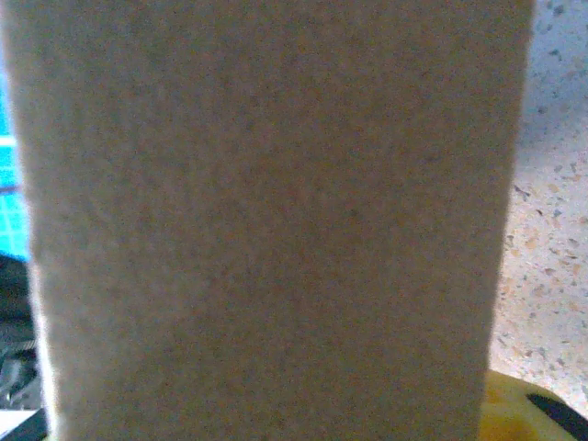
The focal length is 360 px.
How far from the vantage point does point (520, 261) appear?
0.123 m

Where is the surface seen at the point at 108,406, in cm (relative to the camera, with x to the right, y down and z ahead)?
(-2.5, 2.5, 4.8)

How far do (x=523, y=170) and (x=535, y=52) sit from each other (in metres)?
0.037

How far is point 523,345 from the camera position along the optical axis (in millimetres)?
124

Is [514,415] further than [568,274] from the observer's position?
No

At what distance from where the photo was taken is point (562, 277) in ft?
0.361

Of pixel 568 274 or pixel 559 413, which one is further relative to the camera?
pixel 568 274

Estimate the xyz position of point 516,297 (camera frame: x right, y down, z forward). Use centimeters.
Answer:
(7.8, 2.6, 12.5)

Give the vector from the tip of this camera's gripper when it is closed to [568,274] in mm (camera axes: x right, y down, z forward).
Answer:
(82, -19, 15)

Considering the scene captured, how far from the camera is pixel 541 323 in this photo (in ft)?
0.385

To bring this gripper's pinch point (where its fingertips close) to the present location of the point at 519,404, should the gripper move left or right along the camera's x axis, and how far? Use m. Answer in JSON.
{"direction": "right", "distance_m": 0.036}

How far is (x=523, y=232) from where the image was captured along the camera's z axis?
0.121 meters

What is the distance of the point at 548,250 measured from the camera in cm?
11.4

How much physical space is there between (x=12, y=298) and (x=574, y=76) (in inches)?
12.45

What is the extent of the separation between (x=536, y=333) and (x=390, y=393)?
95 mm

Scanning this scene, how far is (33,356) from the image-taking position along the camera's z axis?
0.921ft

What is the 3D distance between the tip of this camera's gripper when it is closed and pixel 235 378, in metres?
0.046

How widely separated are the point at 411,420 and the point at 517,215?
9.6cm

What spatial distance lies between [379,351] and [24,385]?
348mm

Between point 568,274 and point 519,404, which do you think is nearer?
point 519,404

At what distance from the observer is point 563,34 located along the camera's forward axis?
10.5 centimetres

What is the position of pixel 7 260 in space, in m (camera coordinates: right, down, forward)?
(-0.201, 0.025, 0.249)

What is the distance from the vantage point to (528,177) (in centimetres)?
11.8

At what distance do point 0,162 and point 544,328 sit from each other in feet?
2.453
